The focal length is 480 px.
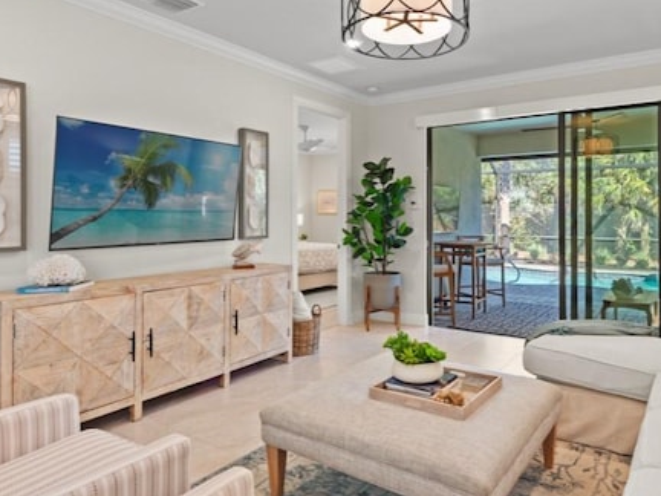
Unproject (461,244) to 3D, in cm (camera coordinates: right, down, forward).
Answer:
(168, -5, 603)

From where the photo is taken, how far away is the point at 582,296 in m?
4.51

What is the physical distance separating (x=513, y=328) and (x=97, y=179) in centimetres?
428

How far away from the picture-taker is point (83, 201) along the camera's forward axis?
3.28 meters

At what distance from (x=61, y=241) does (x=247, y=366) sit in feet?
5.51

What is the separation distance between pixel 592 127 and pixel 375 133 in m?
2.43

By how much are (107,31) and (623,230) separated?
449cm

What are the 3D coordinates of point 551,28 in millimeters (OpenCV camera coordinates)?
(1670, -1656, 3436)

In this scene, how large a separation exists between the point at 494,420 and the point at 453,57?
3354mm

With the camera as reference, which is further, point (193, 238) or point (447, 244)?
point (447, 244)

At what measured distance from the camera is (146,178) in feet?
11.8

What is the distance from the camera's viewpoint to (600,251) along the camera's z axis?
4.38 m

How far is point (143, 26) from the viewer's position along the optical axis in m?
3.55

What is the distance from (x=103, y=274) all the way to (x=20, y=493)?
6.79 feet

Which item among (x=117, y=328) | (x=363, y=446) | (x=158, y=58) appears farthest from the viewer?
(x=158, y=58)

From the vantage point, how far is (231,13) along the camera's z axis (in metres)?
3.44

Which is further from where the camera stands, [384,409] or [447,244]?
[447,244]

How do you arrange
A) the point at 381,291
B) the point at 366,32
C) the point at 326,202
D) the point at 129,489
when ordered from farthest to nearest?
the point at 326,202 > the point at 381,291 > the point at 366,32 > the point at 129,489

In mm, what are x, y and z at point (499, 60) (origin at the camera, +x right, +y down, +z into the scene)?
(1543, -1706, 4204)

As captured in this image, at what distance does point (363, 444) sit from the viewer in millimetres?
1813

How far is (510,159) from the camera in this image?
806 cm

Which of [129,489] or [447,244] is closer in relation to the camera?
[129,489]

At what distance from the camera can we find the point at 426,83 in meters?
5.06
